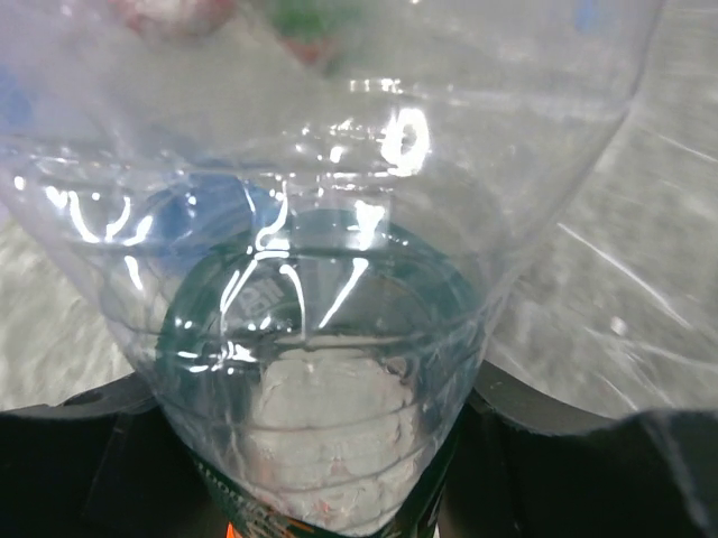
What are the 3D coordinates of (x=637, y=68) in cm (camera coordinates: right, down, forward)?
(17.1, -12.4, 26.5)

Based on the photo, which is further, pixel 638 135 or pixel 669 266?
pixel 638 135

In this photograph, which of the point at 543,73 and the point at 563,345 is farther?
the point at 543,73

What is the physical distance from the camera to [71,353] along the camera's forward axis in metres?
0.381

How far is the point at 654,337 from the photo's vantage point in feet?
0.746

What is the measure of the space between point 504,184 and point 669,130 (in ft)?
0.321

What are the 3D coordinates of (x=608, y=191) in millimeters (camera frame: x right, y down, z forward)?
(146, -47, 254)

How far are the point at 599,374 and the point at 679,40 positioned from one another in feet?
0.675

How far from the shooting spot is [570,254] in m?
0.253

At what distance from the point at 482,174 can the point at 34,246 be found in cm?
44.0

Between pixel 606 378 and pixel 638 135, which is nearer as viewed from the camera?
pixel 606 378

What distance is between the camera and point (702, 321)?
222 mm

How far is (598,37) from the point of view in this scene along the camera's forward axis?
271 mm

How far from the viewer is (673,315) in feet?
0.744

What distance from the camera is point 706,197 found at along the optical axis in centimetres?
23.5

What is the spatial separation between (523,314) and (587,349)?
3.8 centimetres

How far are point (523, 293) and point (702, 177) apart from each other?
0.114 meters

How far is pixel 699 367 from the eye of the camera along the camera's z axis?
217 millimetres

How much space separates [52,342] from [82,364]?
4.9cm

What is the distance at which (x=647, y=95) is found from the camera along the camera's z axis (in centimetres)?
25.9

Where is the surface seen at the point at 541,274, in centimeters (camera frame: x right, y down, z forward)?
(10.7, 0.1, 25.6)
